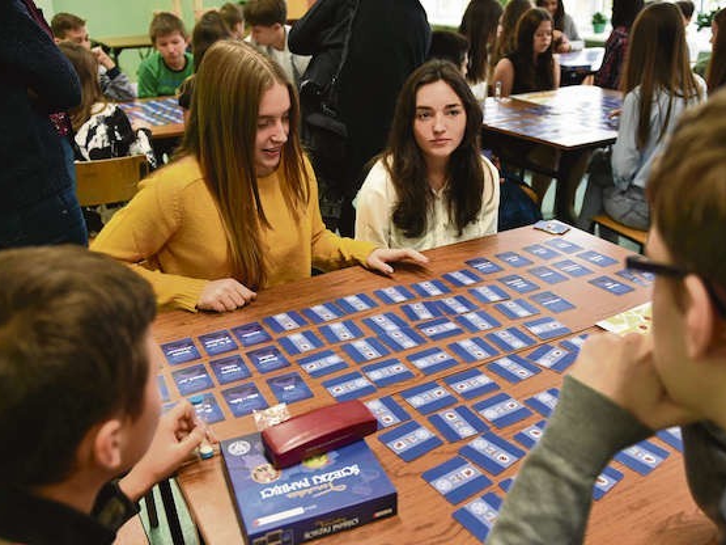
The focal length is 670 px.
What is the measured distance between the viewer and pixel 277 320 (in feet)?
5.87

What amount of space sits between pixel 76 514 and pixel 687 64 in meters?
3.52

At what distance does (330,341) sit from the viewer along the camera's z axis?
1.67 meters

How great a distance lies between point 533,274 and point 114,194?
1.97 meters

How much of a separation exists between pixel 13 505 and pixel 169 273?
51.5 inches

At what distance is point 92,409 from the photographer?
0.84 metres

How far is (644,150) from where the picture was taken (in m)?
3.49

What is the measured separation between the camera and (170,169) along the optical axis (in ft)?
6.71

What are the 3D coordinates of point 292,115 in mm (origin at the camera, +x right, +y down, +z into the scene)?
(-226, -500, 2154)

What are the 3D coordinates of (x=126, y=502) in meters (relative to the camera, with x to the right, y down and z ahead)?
(-0.40, 0.39, 1.13)

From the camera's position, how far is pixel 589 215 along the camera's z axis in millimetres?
3804

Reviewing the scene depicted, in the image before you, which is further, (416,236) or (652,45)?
(652,45)

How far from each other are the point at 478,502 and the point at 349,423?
0.26 meters

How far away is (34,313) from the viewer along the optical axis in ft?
2.57

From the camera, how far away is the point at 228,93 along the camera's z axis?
1960 millimetres

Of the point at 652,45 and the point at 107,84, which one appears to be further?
the point at 107,84

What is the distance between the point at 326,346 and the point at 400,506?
0.56m

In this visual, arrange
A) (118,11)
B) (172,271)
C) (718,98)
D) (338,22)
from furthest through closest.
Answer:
(118,11)
(338,22)
(172,271)
(718,98)

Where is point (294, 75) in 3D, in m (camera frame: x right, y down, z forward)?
(-0.47, -1.36, 4.65)

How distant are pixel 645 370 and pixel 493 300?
990 mm

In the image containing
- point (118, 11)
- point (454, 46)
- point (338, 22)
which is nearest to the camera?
point (338, 22)

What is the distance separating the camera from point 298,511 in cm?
109

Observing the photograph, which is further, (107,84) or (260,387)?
(107,84)
